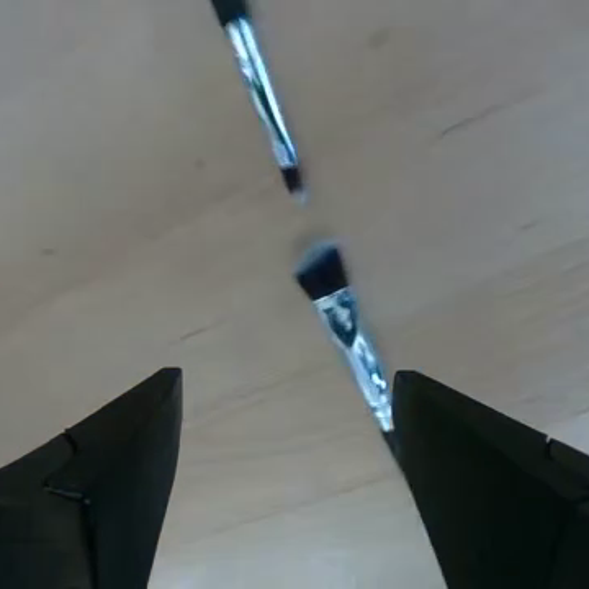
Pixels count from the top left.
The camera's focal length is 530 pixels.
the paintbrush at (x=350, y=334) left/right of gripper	right
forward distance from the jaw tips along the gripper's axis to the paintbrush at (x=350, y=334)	0.03 m
